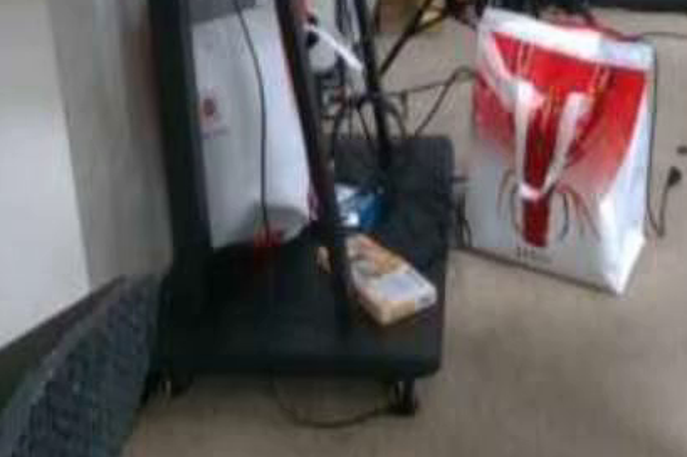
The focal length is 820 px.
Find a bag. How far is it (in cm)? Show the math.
Position in the image: (558, 195)
Endpoints: (472, 145), (647, 156)
Span in the image = √((647 − 472)² + (156 − 145)²) = 175 px
True span ≈ 28.2 cm
Distance = focal length × true span ÷ span in the image = 820 × 28.2 ÷ 175 = 132.1 cm
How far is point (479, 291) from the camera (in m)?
1.334
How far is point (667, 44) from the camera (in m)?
2.507
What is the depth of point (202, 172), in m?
1.070
